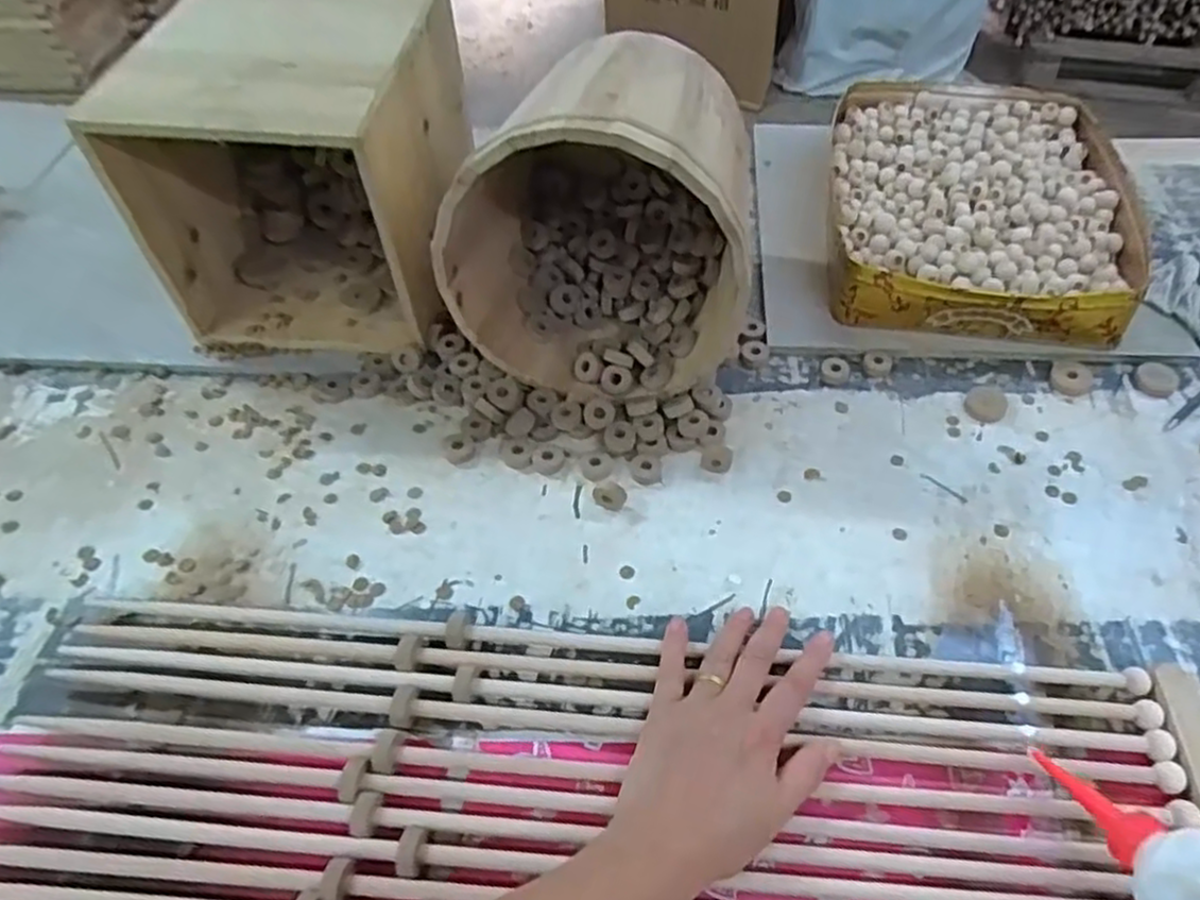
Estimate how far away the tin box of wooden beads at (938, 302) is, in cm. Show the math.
Edges: (826, 218), (1146, 218)
True span ≈ 33.1 cm
Span in the image = 1146 − 826 = 320 px
Focal length ≈ 760 px
Depth = focal length × true span / span in the image = 760 × 33.1 / 320 = 78.6 cm
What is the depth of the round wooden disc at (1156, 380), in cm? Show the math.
Edges: (1132, 380), (1179, 380)
True span ≈ 4.3 cm
Span in the image = 1179 − 1132 = 47 px
Depth = focal length × true span / span in the image = 760 × 4.3 / 47 = 69.5 cm
